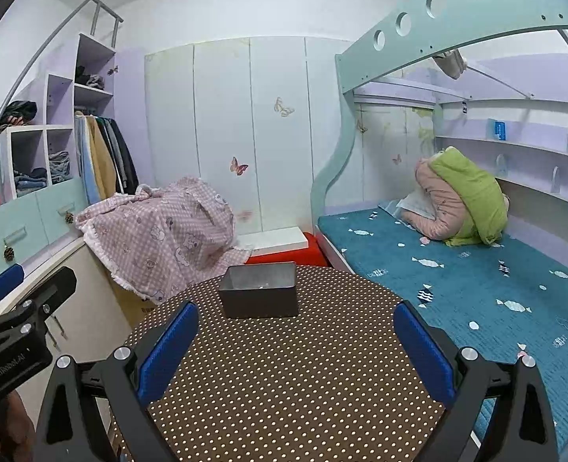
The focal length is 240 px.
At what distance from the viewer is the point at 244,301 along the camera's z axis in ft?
1.40

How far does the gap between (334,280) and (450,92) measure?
5.315ft

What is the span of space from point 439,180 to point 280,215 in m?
1.12

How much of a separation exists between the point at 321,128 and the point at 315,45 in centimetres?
66.2

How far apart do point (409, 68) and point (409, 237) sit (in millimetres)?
1408

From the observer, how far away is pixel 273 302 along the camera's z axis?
1.395ft

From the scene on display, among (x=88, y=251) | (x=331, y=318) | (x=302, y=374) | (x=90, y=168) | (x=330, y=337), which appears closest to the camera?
(x=302, y=374)

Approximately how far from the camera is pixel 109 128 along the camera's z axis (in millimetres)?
1147

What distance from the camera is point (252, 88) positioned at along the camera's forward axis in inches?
57.34

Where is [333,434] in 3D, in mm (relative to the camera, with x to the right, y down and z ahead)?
(55, 239, 207)

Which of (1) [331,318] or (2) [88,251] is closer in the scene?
(1) [331,318]

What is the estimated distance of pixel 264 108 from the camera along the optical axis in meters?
1.51

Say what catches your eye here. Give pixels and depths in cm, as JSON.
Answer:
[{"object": "small dark rectangular metal tin", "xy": [258, 291], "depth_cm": 41.7}, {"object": "round brown white-dotted tabletop", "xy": [287, 393], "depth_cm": 27.8}]

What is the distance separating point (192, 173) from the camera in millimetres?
1588

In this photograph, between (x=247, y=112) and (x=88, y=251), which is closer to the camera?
(x=88, y=251)

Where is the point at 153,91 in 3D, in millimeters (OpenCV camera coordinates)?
(-929, -983, 1334)

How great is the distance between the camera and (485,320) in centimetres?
60.1

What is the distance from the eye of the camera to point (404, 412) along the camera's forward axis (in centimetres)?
21.2
